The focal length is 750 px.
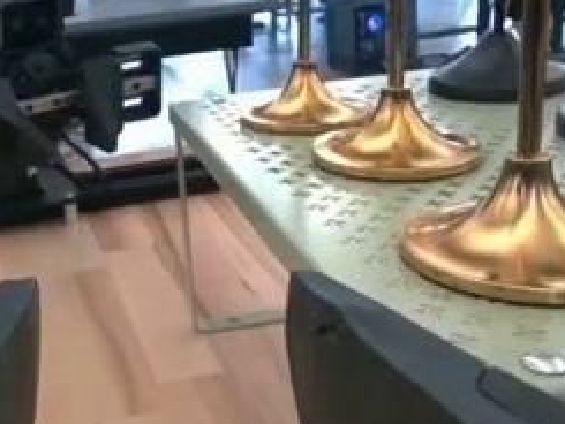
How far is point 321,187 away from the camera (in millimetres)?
305

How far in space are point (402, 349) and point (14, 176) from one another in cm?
64.8

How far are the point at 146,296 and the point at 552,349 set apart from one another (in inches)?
15.13

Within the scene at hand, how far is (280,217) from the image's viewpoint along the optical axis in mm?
275

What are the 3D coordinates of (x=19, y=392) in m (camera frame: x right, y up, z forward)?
(-0.030, -0.021, 0.081)

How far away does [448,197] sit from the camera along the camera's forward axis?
0.29 metres

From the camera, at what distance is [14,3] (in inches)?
18.38

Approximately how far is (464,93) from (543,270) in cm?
21.9

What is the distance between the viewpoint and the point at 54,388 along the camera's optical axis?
0.43 metres

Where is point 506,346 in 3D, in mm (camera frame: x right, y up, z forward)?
(51, -32, 197)

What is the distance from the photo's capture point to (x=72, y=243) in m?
0.64

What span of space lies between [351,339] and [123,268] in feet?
1.69

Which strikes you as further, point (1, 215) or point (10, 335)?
point (1, 215)

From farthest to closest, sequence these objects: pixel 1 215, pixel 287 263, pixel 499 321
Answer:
pixel 1 215
pixel 287 263
pixel 499 321

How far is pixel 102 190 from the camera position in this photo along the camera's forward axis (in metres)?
0.72

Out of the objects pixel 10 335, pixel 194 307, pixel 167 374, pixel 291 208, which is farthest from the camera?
pixel 194 307

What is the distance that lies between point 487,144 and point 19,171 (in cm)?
46.8

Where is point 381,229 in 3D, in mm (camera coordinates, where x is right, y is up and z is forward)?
(31, -5, 265)

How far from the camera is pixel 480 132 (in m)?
0.37

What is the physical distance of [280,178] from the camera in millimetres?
314

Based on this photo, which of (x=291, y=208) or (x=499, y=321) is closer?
(x=499, y=321)

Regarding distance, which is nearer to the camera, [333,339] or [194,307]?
[333,339]

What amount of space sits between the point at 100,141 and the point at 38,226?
0.735 ft
